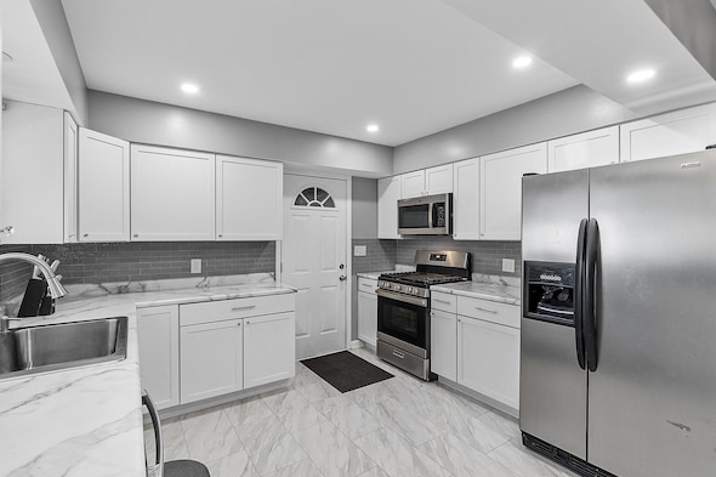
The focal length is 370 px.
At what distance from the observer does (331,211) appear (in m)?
4.41

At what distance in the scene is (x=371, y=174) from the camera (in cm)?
440

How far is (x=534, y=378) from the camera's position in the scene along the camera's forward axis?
7.58 feet

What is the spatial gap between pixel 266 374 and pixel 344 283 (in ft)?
5.16

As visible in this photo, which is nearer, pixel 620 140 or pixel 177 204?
pixel 620 140

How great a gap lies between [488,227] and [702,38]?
1816mm

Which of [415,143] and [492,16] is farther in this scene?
[415,143]

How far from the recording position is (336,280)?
14.6 feet

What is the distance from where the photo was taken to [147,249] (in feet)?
10.7

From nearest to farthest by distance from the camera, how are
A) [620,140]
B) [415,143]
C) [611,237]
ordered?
[611,237] → [620,140] → [415,143]

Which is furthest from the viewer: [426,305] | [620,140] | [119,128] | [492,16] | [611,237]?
[426,305]

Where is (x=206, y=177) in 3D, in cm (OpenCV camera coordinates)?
(-129, -52, 324)

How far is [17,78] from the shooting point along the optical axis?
68.9 inches

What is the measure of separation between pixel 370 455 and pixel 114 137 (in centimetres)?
284

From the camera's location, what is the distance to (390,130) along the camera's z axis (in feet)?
12.3

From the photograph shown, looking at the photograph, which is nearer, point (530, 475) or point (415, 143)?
point (530, 475)

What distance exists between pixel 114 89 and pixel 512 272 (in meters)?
3.53

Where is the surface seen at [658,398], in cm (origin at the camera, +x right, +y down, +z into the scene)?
(147, 78, 179)

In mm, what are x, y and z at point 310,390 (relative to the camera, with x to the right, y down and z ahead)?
(-422, 1349, 3330)

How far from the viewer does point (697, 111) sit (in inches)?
81.5

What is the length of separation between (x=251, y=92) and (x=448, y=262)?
2.49m

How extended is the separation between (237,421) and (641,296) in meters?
2.73

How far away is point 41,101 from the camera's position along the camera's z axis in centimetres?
202
